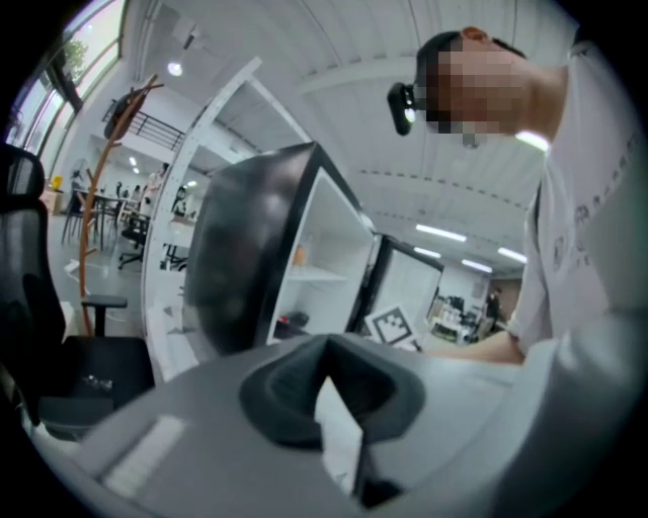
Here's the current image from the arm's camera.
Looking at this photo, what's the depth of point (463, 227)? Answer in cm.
286.8 cm

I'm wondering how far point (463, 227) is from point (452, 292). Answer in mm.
2784 mm

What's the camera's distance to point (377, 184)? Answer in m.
2.767 m

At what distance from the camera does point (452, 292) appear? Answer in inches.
173.5 in

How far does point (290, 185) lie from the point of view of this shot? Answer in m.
0.162 m

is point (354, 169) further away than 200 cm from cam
yes

